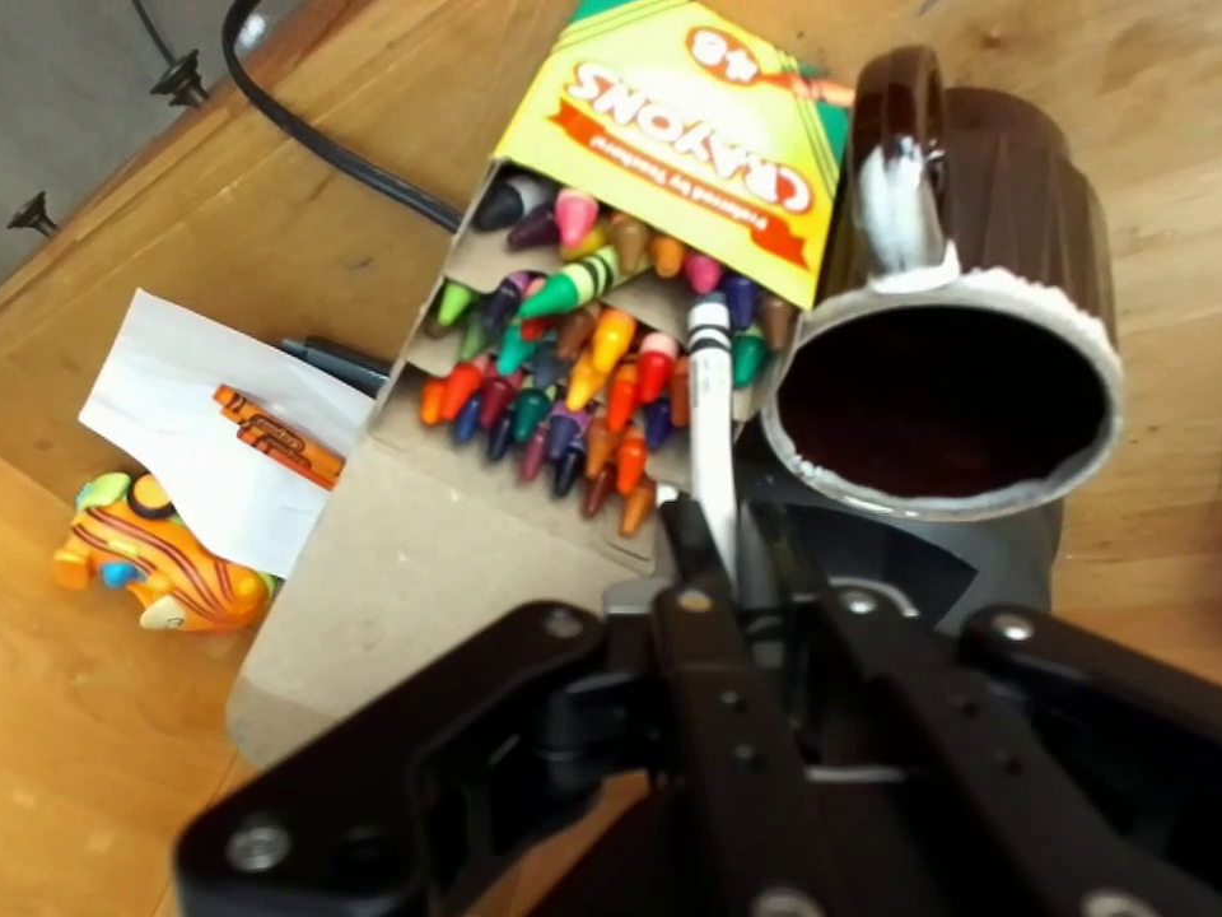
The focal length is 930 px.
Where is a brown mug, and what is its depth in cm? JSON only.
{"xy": [1025, 192], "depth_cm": 19.7}
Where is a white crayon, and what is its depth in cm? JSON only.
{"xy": [712, 406], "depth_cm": 18.8}
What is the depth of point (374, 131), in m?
0.302
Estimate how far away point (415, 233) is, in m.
0.331
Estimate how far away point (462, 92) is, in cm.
28.1
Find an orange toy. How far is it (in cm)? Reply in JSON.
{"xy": [167, 562], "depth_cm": 52.7}
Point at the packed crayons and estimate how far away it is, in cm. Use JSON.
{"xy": [606, 350], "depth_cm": 19.9}
